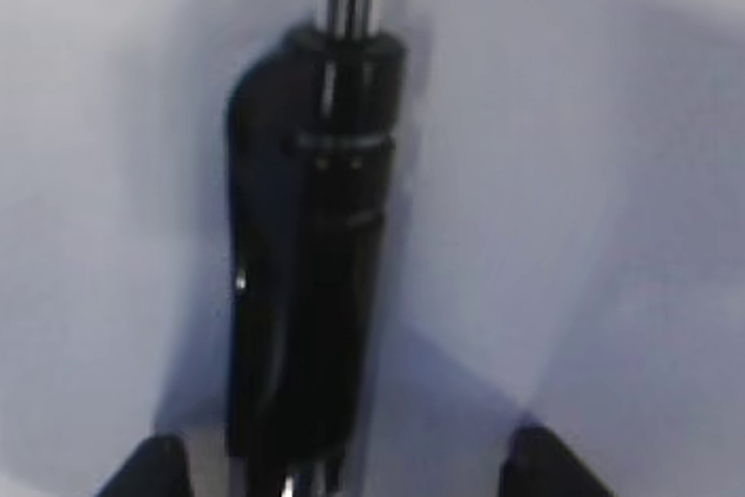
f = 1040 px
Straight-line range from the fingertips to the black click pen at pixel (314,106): 4.9 cm.
